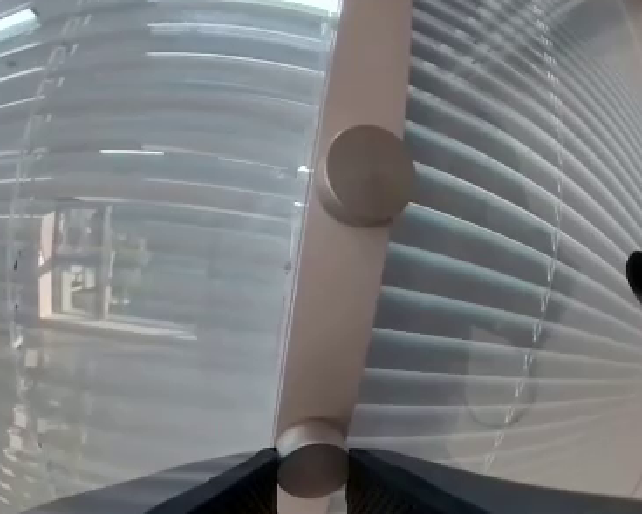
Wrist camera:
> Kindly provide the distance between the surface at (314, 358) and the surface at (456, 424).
around 5.3 in
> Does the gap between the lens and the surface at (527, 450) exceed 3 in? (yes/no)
yes
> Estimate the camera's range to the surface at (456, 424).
around 5.8 in
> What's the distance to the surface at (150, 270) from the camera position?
around 4.3 in
